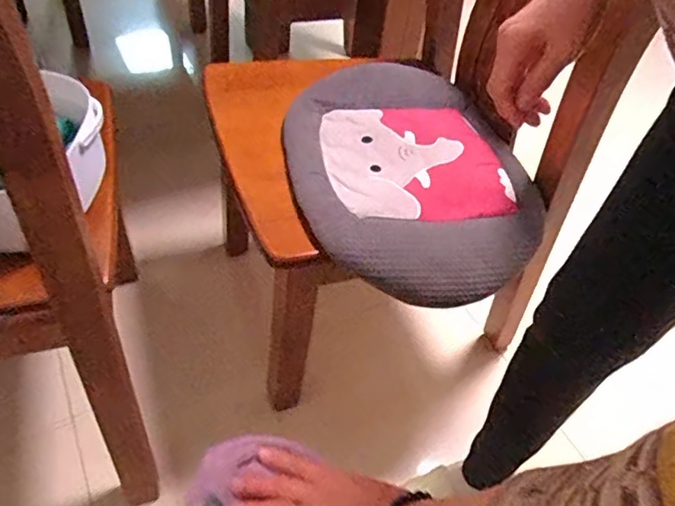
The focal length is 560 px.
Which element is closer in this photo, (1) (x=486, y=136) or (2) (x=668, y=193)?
(2) (x=668, y=193)

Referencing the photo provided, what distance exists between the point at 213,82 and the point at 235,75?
0.051 m

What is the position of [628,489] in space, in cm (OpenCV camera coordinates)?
(12.2, 9.9, 23.2)

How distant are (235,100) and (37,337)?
0.472 meters

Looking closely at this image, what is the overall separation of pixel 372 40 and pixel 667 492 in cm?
114.0

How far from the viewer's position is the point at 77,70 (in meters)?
2.059

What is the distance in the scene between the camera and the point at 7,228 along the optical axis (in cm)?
63.5

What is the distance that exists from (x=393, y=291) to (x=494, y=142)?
334 millimetres

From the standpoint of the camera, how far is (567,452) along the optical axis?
812mm

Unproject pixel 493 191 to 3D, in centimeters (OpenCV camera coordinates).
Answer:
(21.5, -8.5, 76.9)

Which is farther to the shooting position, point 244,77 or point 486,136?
point 244,77

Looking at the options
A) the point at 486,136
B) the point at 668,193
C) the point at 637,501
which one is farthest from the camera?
the point at 486,136

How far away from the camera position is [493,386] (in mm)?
1103

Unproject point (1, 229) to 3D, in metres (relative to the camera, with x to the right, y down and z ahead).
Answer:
(-0.383, -0.026, 0.633)

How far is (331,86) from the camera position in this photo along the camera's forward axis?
0.934m

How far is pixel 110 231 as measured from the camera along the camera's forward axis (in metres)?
0.740

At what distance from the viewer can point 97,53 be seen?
6.980 ft

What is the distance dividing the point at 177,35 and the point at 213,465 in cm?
221.8

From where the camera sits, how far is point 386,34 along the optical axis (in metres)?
1.148

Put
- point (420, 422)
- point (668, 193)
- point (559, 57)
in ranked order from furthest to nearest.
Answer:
point (420, 422) > point (668, 193) > point (559, 57)

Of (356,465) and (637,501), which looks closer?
(637,501)

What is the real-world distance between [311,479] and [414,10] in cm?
94.3

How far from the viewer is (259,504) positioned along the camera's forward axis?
474mm
